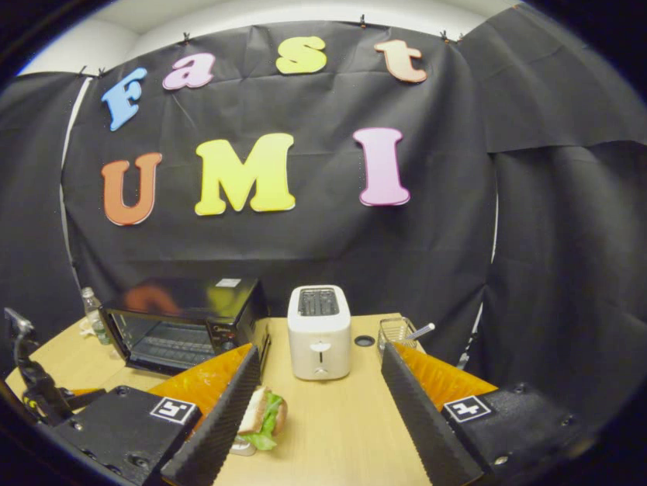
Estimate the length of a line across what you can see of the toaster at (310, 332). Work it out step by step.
Actual size ≈ 11.8 cm
Edges: (288, 334), (350, 331)
Size in pixels = √((350 - 288)² + (334 - 331)²) = 62 px
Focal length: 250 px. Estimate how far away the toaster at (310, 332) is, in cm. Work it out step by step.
Distance from the camera = focal length × actual size / size in pixels = 250 × 11.8 / 62 = 47.6 cm
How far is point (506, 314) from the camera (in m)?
0.644
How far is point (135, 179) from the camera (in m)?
0.741
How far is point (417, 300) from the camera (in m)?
0.821
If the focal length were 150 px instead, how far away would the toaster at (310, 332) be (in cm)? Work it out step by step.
Distance from the camera = focal length × actual size / size in pixels = 150 × 11.8 / 62 = 28.5 cm
